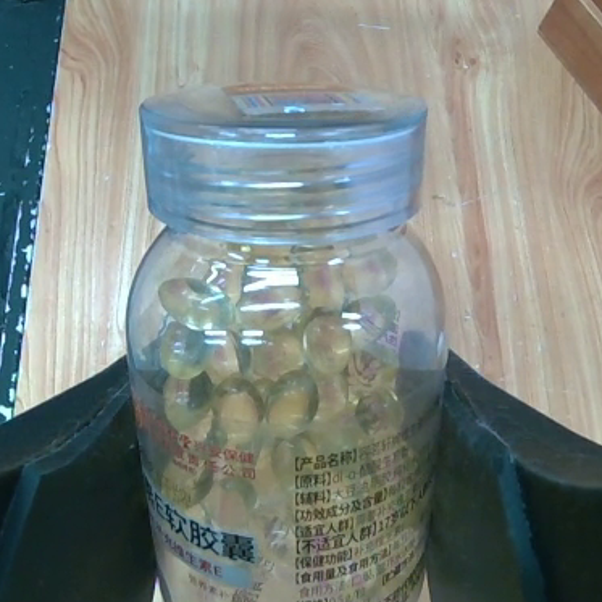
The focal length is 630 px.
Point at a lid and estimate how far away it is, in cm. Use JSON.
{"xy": [252, 163], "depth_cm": 7.3}
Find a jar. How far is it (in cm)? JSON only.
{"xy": [288, 349], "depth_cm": 7.7}
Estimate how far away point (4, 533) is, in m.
0.063
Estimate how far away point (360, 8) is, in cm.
44.4
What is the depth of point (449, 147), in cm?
41.2
